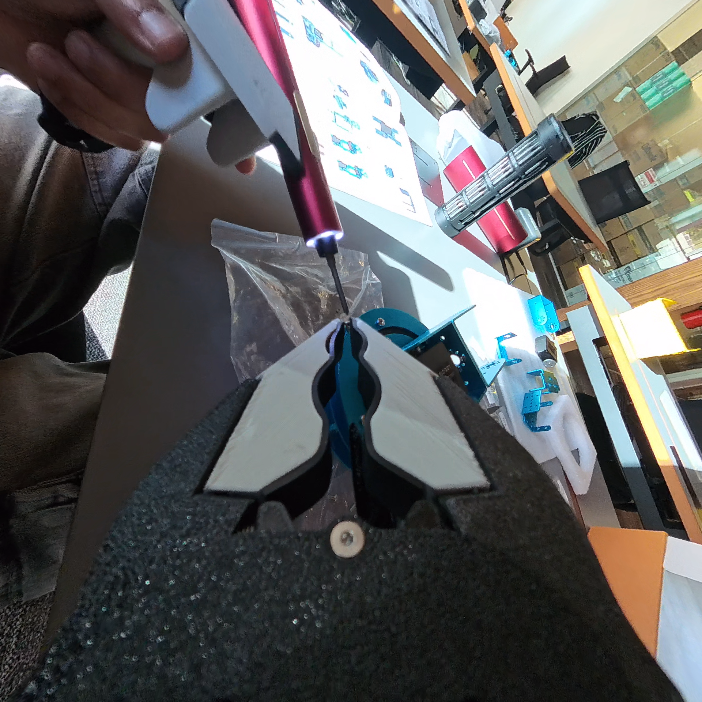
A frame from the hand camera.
Quick one: depth of the point at (677, 567)?
(a) 0.751 m (b) 1.123 m (c) 0.335 m (d) 0.502 m

c

Looking at this photo, what's the depth of the point at (64, 580)?
(a) 0.043 m (b) 0.075 m (c) 0.133 m

c

Find which of the point at (515, 426) and the point at (213, 316) lies farther from the camera.
(a) the point at (515, 426) (b) the point at (213, 316)

a

